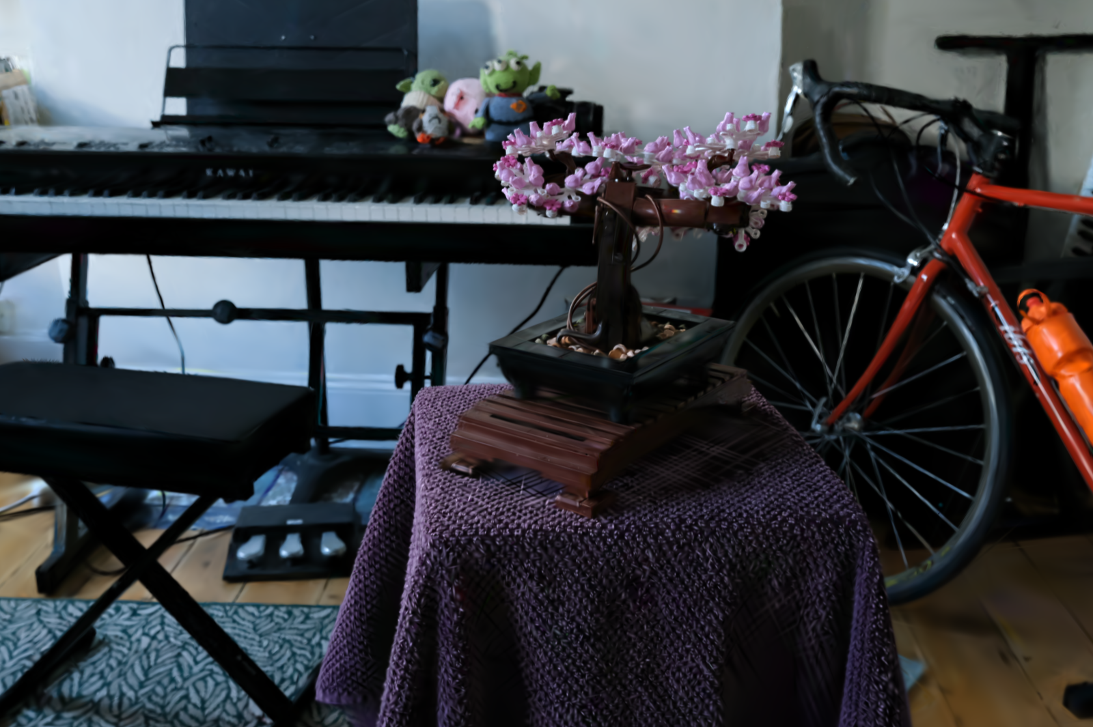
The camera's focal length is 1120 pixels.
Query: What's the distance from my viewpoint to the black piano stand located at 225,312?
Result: Its depth is about 210.5 cm.
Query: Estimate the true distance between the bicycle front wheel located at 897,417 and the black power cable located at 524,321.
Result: That's roughly 81.4 cm.
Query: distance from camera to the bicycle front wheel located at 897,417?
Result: Depth: 204.6 cm.
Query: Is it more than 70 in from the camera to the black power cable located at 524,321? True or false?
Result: True.
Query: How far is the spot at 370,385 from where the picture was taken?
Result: It's 253.2 cm away.
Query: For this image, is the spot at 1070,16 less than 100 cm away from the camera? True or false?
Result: False.
